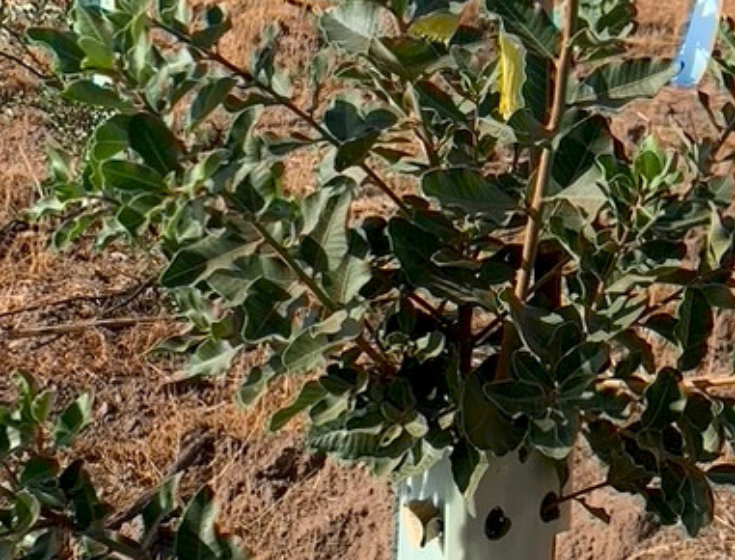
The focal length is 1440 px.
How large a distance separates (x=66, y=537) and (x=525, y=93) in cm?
39

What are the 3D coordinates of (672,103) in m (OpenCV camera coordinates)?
(1.19, -0.69, 5.57)

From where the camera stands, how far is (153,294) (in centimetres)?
384

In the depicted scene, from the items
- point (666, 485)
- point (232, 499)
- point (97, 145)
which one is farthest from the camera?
point (232, 499)

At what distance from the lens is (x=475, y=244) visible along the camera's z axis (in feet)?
3.10

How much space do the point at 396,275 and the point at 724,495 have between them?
2.28 m

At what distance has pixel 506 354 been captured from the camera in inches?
36.0

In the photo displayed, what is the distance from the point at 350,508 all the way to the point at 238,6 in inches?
268

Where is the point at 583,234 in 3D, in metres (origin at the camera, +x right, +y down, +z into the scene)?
(0.13, -0.03, 0.88)

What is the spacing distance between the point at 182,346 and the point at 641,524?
1811mm

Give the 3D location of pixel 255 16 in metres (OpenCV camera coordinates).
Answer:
(-0.67, -1.59, 8.83)

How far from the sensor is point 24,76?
22.2ft

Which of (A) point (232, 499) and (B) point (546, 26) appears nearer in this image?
(B) point (546, 26)

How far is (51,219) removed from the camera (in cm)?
475

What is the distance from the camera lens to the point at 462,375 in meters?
0.91

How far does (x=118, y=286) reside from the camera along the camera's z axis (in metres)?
4.11

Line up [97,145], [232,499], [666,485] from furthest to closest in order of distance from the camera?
[232,499]
[666,485]
[97,145]

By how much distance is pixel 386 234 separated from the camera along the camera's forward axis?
0.90 metres

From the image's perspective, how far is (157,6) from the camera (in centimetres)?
90

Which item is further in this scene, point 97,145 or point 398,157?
point 398,157

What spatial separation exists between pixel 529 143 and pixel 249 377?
252 mm

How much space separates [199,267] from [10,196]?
13.6 ft

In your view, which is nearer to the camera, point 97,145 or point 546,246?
point 97,145
